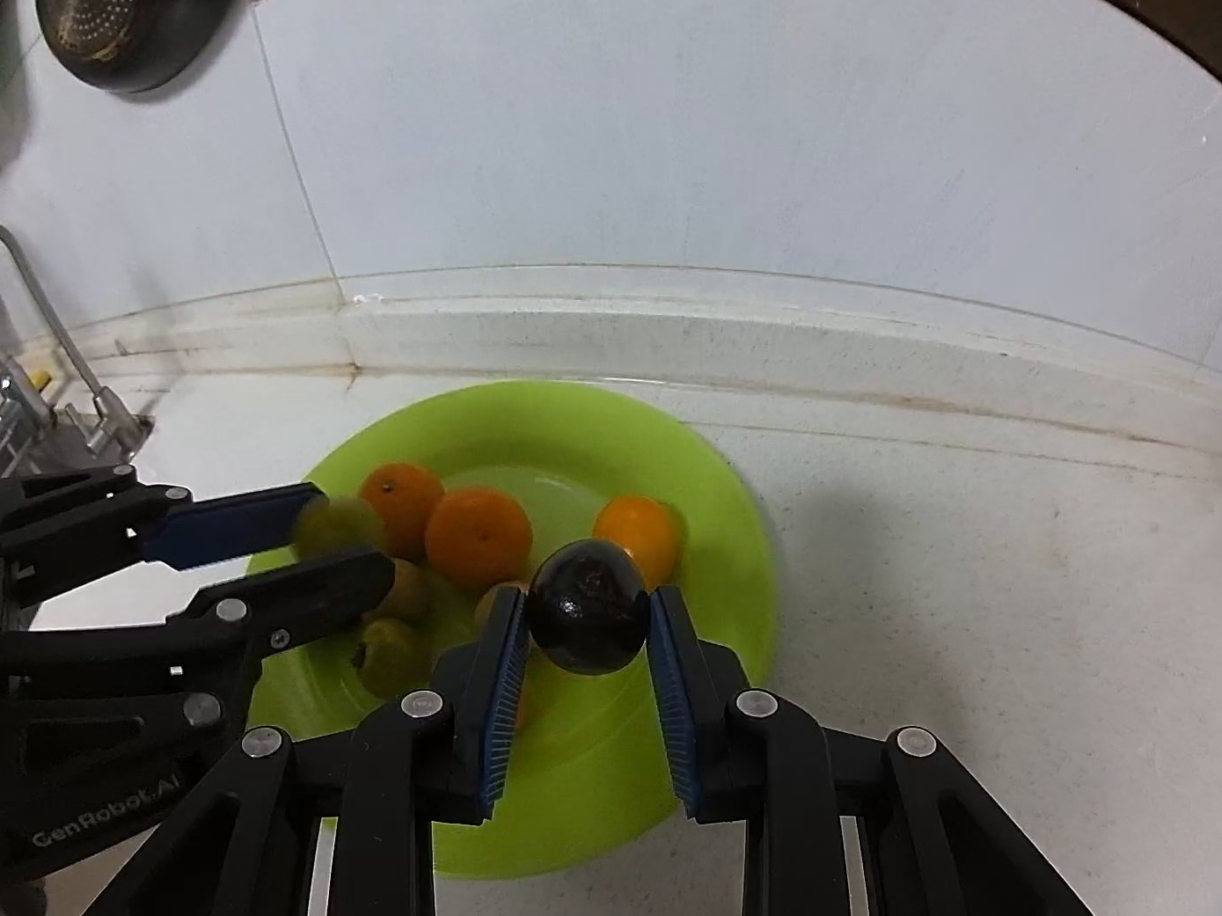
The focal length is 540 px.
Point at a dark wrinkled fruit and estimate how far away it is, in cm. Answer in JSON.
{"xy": [586, 606], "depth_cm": 10.8}
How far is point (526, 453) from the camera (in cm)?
24.5
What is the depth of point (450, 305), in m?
0.281
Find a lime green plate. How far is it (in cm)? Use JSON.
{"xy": [586, 786], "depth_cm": 14.2}
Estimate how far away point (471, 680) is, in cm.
8.5
